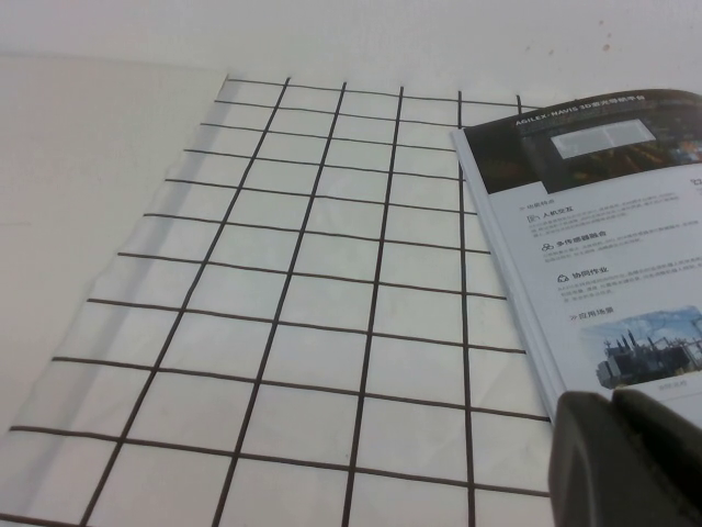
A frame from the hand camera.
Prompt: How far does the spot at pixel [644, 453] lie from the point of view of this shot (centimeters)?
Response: 8.8 centimetres

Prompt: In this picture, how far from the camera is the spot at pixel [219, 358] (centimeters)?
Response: 32.0 centimetres

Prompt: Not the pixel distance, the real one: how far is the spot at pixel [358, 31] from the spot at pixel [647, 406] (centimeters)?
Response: 48.6 centimetres

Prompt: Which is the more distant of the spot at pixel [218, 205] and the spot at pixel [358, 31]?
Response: the spot at pixel [358, 31]

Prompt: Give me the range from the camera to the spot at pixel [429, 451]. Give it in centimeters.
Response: 28.3 centimetres

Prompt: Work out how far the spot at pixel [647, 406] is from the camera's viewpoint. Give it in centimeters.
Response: 10.3 centimetres

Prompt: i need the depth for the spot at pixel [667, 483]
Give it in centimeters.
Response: 8.1 centimetres

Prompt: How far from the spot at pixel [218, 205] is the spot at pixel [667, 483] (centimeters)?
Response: 36.5 centimetres

